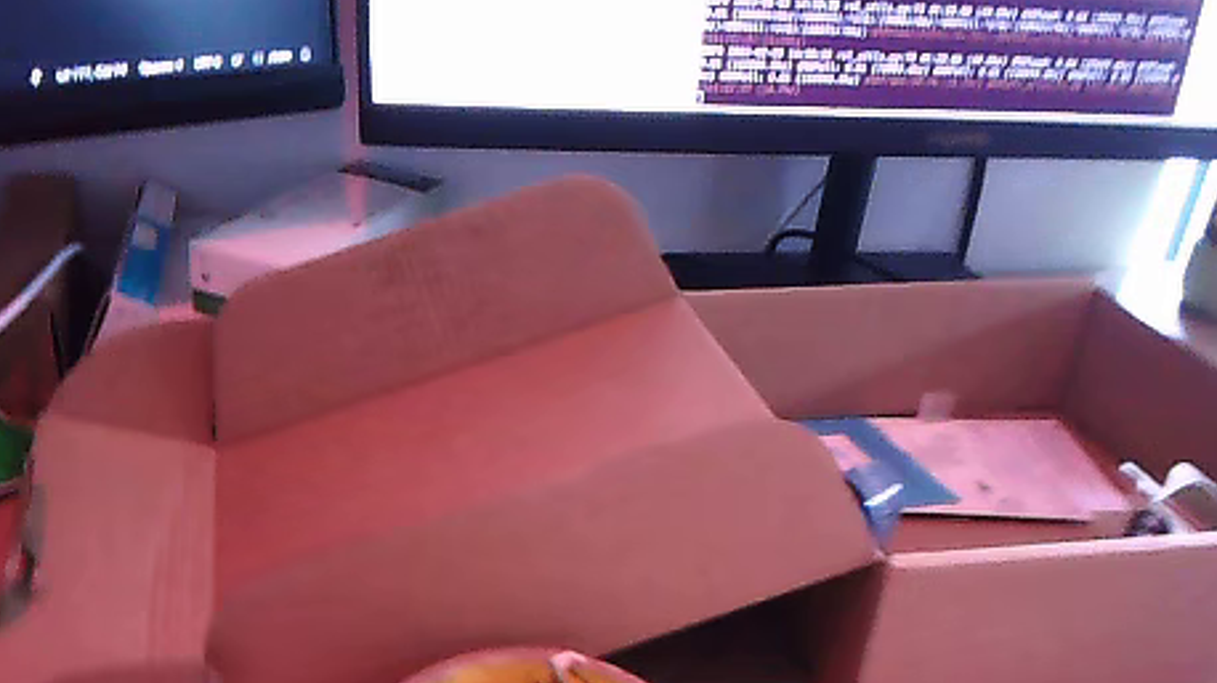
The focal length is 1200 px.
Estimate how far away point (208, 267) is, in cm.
49.0
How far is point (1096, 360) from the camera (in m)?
0.55
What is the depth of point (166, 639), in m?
0.32
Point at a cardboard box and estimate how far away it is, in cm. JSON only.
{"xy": [466, 431], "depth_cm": 44.3}
